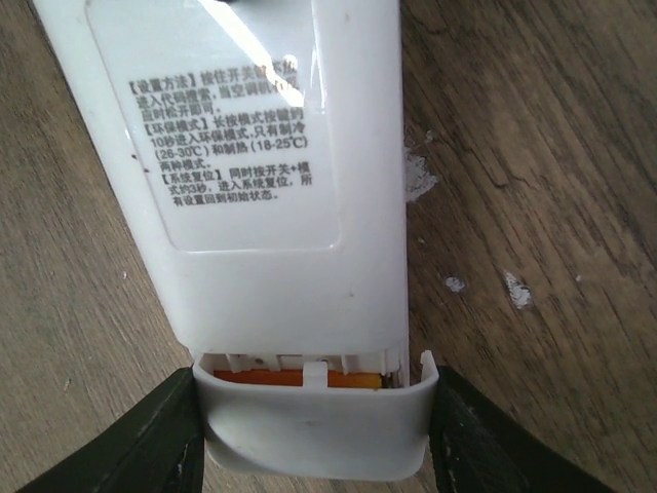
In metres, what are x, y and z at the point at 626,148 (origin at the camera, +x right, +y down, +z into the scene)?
(0.077, -0.025, 0.102)

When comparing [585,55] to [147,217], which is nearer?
[147,217]

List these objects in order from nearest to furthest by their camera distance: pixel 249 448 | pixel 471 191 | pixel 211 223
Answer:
1. pixel 211 223
2. pixel 249 448
3. pixel 471 191

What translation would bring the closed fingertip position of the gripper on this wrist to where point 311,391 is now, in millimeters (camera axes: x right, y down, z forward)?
(-5, -5, -15)

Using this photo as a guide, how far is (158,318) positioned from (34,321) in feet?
0.144

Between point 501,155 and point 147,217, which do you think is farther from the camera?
point 501,155

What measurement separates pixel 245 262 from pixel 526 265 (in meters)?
0.077

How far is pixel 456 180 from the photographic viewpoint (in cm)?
10.8

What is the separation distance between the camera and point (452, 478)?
0.080 meters

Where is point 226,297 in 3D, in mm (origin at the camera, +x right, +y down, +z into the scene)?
(-19, 9, 75)

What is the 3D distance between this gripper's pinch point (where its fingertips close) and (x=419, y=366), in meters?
0.029

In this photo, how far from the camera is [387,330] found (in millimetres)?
77

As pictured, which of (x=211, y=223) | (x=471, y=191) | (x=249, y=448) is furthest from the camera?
(x=471, y=191)

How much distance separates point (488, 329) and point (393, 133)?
70mm

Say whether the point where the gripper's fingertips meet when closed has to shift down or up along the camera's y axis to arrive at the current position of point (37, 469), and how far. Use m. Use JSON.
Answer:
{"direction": "down", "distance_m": 0.039}

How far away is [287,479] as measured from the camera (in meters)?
0.118

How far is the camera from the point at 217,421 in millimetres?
86

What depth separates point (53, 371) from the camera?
128mm

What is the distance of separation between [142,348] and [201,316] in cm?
5.9

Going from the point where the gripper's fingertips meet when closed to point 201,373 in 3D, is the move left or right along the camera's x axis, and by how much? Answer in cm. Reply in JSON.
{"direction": "left", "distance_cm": 2.8}

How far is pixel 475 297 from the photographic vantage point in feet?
0.356

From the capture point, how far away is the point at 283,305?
0.243 ft

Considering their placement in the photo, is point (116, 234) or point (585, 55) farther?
point (116, 234)

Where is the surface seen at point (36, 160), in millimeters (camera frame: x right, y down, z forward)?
(-92, -27, 126)

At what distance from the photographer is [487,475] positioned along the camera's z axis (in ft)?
0.207

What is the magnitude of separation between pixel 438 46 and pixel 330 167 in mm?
69

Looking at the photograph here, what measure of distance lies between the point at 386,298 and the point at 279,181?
0.096 ft
